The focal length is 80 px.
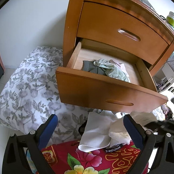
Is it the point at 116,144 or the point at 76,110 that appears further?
the point at 76,110

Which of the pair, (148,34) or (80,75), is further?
(148,34)

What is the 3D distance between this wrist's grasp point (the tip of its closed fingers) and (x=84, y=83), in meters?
0.07

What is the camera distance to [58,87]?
195 millimetres

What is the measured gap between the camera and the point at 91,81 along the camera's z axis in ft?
0.55

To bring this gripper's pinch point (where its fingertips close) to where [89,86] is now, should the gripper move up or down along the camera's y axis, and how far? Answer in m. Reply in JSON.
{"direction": "up", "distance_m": 0.044}

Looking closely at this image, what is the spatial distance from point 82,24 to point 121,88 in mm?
244

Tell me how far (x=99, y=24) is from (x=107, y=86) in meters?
0.22

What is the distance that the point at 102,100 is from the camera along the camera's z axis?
22.5cm

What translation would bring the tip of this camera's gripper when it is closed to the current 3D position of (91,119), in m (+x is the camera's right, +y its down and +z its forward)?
(0.011, 0.072, 0.144)

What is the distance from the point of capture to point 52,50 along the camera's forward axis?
2.027ft

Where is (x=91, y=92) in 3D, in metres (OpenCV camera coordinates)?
(0.012, 0.012, 0.197)

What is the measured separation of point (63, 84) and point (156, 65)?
0.41m

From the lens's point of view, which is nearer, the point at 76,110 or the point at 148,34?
the point at 148,34

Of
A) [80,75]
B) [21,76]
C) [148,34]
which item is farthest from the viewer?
[21,76]

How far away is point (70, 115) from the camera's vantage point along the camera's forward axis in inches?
14.17

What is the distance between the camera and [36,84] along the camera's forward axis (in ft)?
1.36

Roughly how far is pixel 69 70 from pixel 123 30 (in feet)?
0.79

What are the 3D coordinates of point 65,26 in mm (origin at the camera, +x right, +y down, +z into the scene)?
(-76, -214, 223)

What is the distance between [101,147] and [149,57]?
390mm

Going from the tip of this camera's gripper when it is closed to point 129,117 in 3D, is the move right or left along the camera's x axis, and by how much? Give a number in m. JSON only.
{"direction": "right", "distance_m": 0.052}

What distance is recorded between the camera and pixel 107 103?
0.778ft

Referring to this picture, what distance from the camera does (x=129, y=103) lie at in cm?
22.6

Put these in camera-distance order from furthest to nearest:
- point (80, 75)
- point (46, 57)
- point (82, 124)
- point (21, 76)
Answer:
point (46, 57)
point (21, 76)
point (82, 124)
point (80, 75)

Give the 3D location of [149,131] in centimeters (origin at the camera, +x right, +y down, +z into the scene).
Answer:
(6.6, 4.6, 5.8)

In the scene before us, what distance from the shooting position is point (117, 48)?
38.7 centimetres

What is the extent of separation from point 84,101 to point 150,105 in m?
0.23
